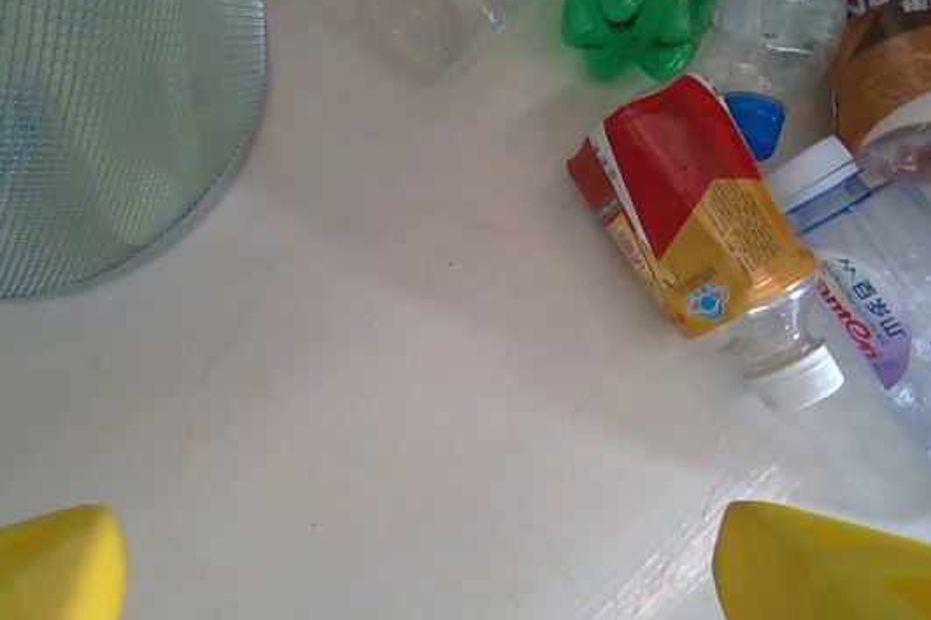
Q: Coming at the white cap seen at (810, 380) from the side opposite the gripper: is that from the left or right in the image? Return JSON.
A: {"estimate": "right"}
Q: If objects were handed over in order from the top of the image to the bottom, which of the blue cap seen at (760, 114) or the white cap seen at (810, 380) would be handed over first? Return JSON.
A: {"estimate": "the blue cap"}
